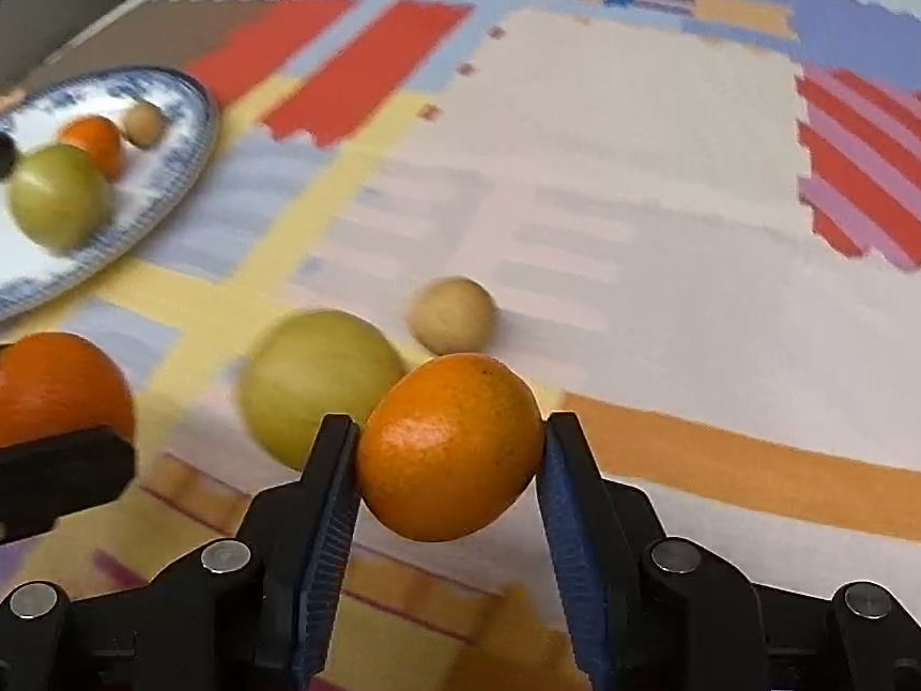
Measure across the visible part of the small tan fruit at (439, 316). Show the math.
Real span ≈ 2.9 cm
Opposite edges: (407, 316), (496, 316)
Span in pixels = 496 - 407 = 89 px
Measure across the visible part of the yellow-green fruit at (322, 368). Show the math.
Real span ≈ 4.6 cm
Opposite edges: (254, 438), (368, 323)
Span in pixels = √((368 - 254)² + (438 - 323)²) = 162 px
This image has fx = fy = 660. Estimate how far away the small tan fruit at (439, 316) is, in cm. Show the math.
Distance from the camera = focal length × real span / span in pixels = 660 × 2.9 / 89 = 21.5 cm
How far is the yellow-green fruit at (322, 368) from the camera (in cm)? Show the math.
Distance from the camera = focal length × real span / span in pixels = 660 × 4.6 / 162 = 18.7 cm
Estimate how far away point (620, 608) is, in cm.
6.9
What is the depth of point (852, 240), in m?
0.246
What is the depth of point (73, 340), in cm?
13.5
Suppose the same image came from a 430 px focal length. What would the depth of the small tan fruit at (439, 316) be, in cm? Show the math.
Distance from the camera = focal length × real span / span in pixels = 430 × 2.9 / 89 = 14.0 cm
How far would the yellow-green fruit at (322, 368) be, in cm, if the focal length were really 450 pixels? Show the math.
Distance from the camera = focal length × real span / span in pixels = 450 × 4.6 / 162 = 12.8 cm
